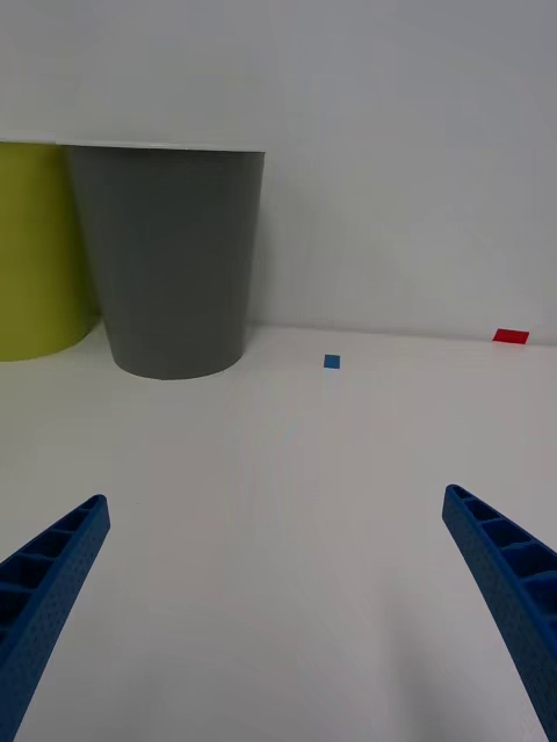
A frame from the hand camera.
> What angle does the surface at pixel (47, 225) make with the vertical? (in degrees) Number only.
9
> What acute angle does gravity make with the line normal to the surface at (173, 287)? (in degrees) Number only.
84
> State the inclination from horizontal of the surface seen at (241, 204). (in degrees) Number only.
81
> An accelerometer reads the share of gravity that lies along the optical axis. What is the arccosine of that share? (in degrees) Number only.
64
